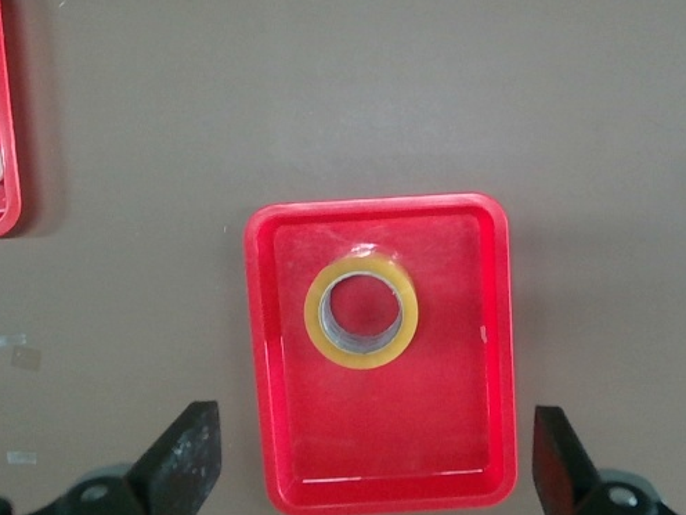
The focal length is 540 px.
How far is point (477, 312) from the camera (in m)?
0.578
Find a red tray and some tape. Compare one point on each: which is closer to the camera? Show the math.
Red tray: at (411, 432), depth ~ 58.8 cm
Tape: at (353, 352), depth ~ 52.7 cm
Comparison: 52.7 < 58.8
Closer: tape
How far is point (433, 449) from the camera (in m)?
0.590
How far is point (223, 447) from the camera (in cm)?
58.7
